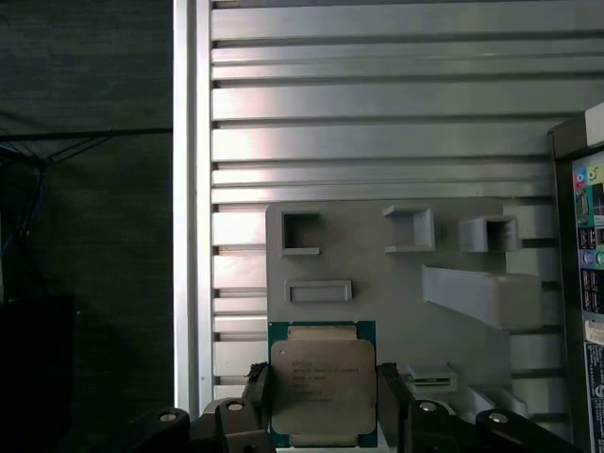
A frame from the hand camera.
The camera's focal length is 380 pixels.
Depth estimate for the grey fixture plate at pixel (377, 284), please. 13.3 inches
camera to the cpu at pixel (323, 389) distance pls 6.0 inches
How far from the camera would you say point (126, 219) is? 47.0 inches
